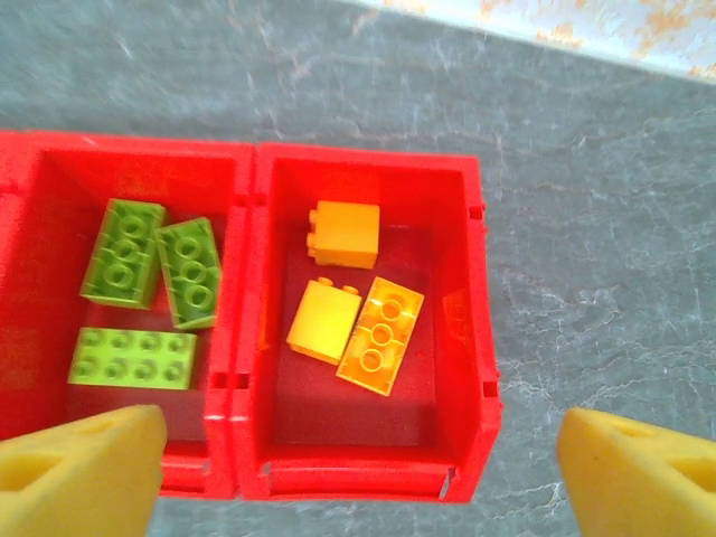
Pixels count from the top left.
If I add a logo on one half, which half keeps it off the lime green studded plastic brick near x=128, y=358, right or left? -> Right.
Is the x-value of the lime green studded plastic brick near x=128, y=358 larger than that of the orange-yellow brick near x=344, y=234 in the image? -> No.
If the photo is cropped starting at the upper edge, would the lime green studded plastic brick near x=128, y=358 be removed before the orange-yellow brick near x=344, y=234? -> No.
